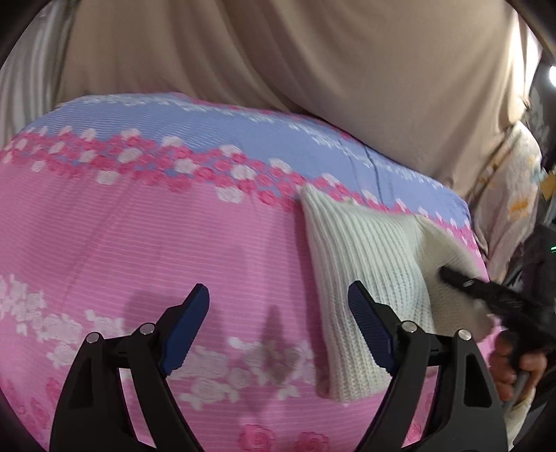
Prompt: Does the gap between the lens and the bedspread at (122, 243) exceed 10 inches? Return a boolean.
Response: false

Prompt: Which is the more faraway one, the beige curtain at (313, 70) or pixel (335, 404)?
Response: beige curtain at (313, 70)

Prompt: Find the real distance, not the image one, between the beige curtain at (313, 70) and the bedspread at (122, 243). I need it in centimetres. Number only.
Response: 49.3

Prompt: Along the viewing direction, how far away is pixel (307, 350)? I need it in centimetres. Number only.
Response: 18.8

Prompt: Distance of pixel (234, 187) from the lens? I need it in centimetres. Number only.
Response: 29.8

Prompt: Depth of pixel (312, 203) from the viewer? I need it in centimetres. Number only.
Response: 27.3

